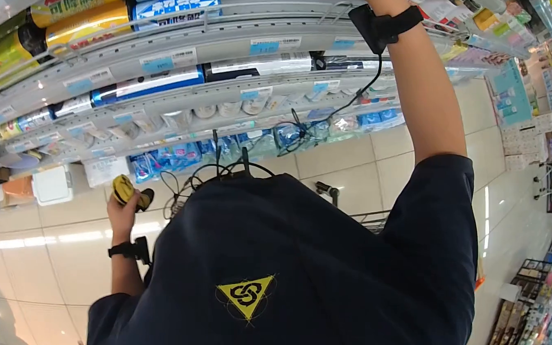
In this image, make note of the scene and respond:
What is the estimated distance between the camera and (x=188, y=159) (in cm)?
117.4

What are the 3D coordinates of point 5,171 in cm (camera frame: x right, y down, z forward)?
(-114.8, 0.9, 60.4)

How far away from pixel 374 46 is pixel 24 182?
144.2cm

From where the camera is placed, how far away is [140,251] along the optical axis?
506mm

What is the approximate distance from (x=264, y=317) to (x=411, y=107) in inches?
11.45

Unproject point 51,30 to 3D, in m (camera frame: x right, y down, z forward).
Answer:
(-0.290, -0.195, 0.193)

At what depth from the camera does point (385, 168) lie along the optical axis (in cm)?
183.6

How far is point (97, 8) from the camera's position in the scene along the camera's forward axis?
20.7 cm

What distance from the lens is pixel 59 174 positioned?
0.819m

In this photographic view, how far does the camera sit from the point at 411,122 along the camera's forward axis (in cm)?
29.9

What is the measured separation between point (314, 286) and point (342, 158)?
148.2 cm

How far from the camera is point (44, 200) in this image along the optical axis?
813 mm

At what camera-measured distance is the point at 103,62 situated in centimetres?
26.6

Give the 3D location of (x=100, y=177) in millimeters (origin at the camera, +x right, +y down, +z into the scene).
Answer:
(-797, 31, 951)

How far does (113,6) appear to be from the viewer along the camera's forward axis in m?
0.216

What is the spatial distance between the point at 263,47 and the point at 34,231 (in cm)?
199.2
